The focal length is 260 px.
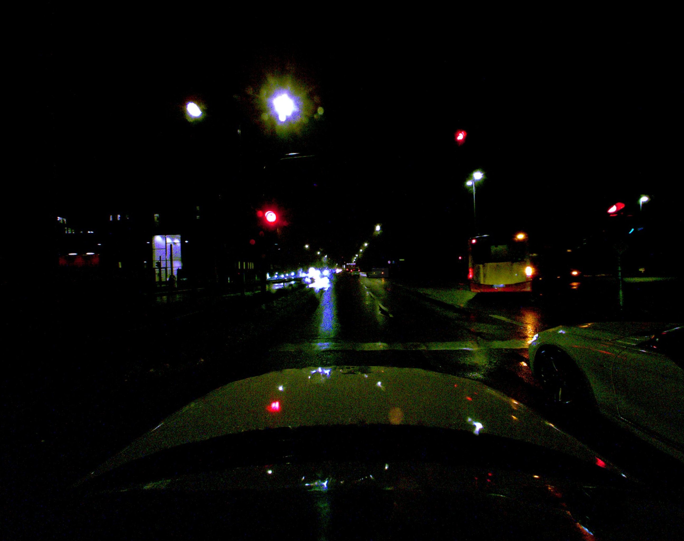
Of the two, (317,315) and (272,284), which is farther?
(272,284)

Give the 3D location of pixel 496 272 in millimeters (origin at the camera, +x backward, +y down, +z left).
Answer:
(-11681, 156, -6841)

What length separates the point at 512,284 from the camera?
11381mm

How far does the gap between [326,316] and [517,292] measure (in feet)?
28.4

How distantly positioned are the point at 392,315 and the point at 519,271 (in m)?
6.83

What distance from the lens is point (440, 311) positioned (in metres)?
9.28

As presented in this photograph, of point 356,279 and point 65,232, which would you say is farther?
point 356,279

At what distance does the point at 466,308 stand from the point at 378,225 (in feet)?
148

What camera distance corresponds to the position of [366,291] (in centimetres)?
1740

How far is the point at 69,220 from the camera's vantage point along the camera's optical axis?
9.19ft

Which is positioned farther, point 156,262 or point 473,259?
point 156,262

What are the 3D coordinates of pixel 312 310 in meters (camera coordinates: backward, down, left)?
(-9.94, 1.59, 1.32)

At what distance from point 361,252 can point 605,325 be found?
74.4 metres

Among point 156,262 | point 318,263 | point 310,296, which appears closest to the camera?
point 310,296

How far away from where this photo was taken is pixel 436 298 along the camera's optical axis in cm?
1290

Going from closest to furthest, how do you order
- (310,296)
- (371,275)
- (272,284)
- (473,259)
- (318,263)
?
1. (473,259)
2. (310,296)
3. (272,284)
4. (318,263)
5. (371,275)

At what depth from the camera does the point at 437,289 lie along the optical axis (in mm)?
17214

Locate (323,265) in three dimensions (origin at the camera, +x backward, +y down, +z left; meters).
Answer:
(-42.34, -0.64, 3.93)

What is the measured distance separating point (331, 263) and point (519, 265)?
32729mm

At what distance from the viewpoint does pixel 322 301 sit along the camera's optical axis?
41.3ft

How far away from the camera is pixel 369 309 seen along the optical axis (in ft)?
32.1

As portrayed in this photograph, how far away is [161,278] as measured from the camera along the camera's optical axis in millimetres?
27774

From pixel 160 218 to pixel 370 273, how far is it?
121ft
